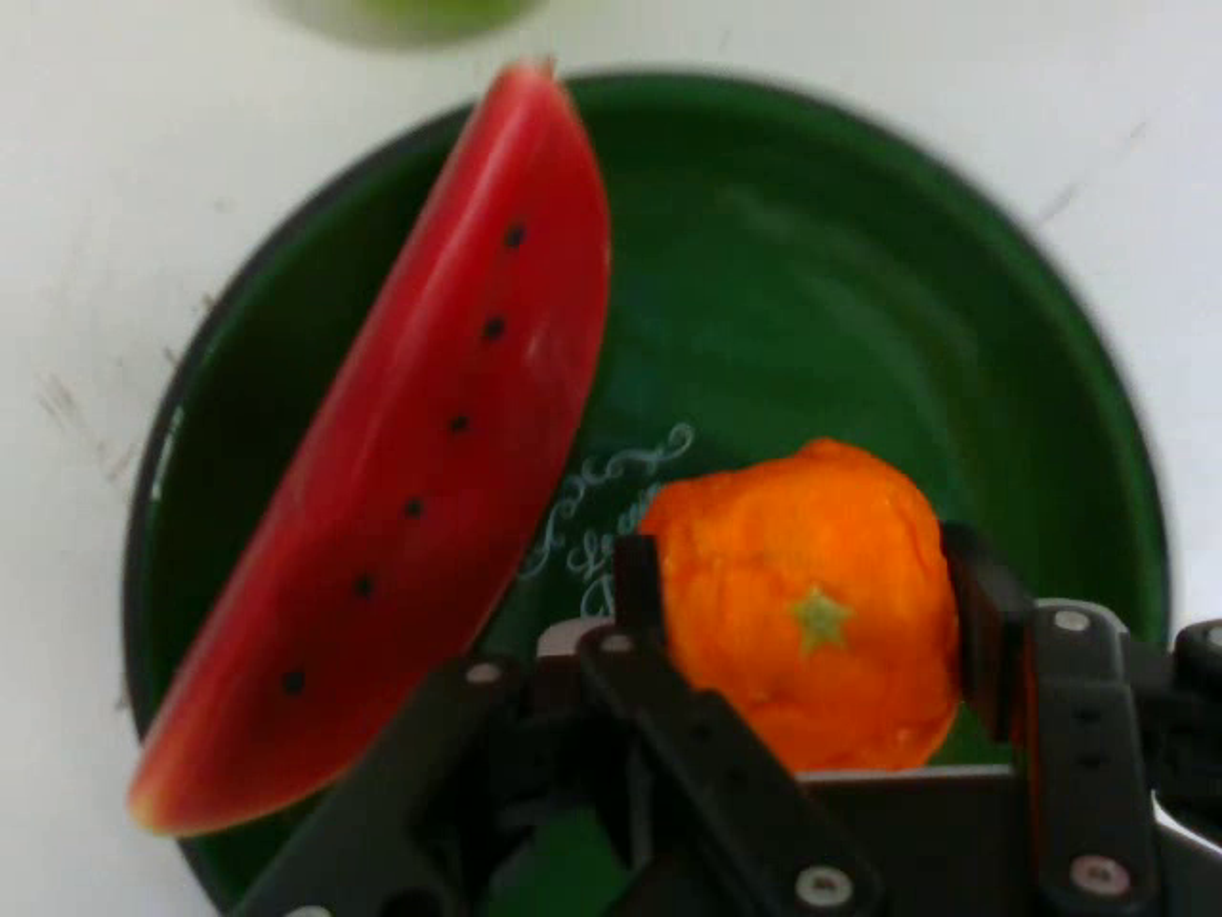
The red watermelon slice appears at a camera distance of 0.21 meters.
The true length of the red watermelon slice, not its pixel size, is 0.14 meters.
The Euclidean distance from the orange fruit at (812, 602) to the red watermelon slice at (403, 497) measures 0.08 meters.
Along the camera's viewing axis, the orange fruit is 0.17 meters out.
